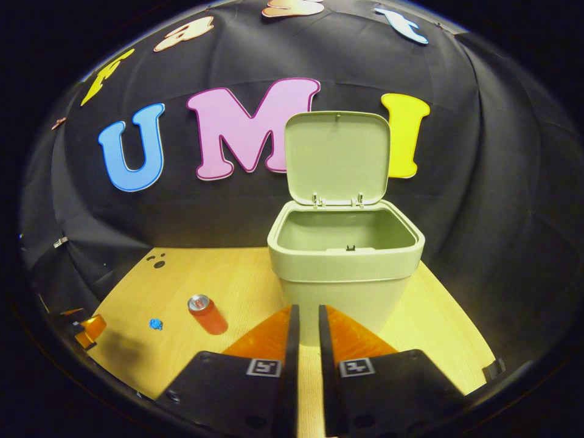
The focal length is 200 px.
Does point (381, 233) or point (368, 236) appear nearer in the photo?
point (381, 233)

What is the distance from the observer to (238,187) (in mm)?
556

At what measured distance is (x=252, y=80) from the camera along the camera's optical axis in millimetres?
372

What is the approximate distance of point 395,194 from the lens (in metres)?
0.556

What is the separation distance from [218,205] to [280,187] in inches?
8.51

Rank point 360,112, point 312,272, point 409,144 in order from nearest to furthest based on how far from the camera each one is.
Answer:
point 312,272, point 360,112, point 409,144

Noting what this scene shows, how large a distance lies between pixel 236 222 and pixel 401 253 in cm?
55.3

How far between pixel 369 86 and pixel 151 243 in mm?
1062

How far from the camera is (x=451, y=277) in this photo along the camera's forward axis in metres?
0.568

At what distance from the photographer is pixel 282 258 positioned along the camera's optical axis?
0.214 metres

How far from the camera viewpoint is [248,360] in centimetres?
6.1

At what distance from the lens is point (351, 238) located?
40.2 cm

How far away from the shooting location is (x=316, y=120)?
0.302 metres

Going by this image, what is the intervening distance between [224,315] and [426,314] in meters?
0.501

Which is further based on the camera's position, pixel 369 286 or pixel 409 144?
pixel 409 144

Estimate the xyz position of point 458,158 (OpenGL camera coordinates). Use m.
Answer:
(0.556, 0.243, -0.454)

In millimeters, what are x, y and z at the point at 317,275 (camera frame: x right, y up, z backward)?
(28, -71, -210)
